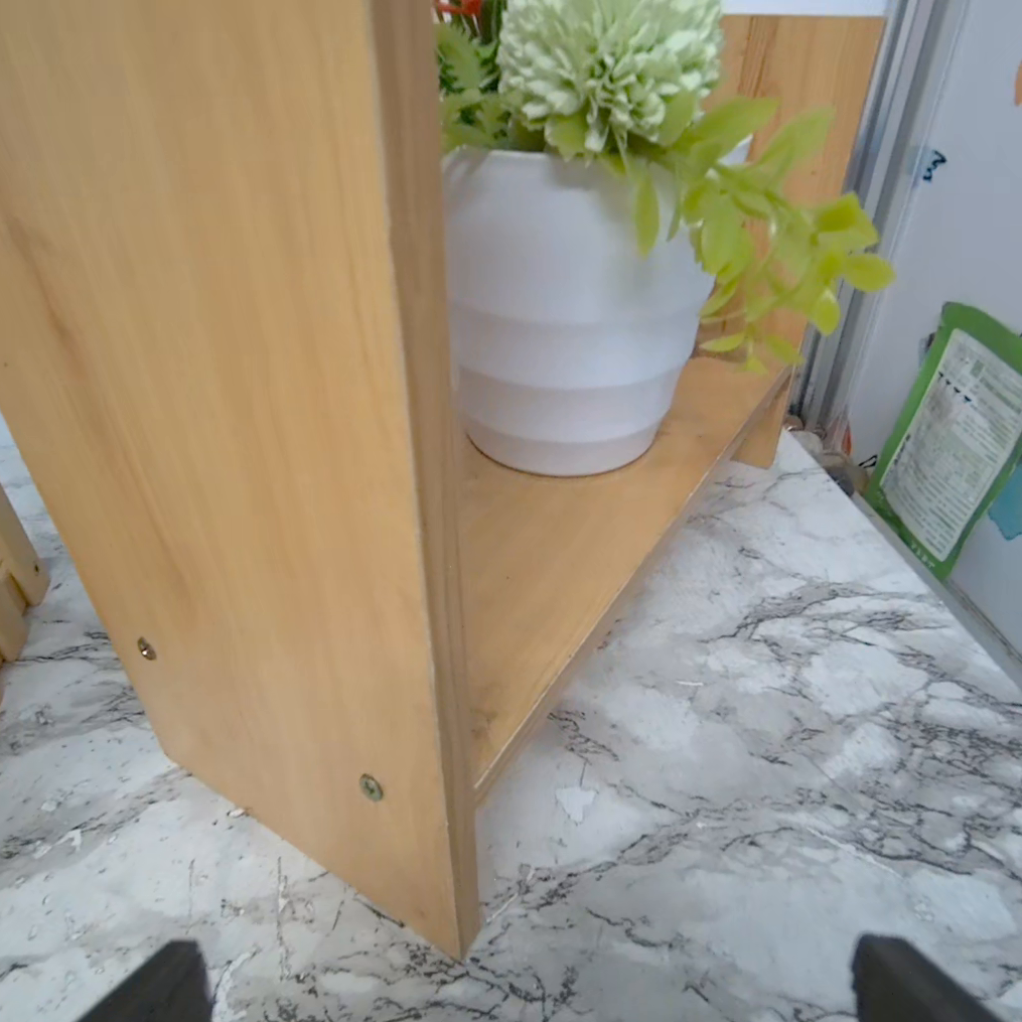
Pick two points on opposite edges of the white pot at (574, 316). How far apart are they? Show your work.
Actual span ≈ 11.2 cm
Edge pixels: (575, 162), (586, 473)
Span in the image = √((586 − 575)² + (473 − 162)²) = 311 px
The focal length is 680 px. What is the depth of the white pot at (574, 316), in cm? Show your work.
Distance from the camera = focal length × actual span ÷ span in the image = 680 × 11.2 ÷ 311 = 24.5 cm
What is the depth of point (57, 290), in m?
0.147
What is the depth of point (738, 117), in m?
0.188
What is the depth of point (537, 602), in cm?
23.8
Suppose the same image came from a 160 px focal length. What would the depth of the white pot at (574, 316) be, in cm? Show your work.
Distance from the camera = focal length × actual span ÷ span in the image = 160 × 11.2 ÷ 311 = 5.8 cm
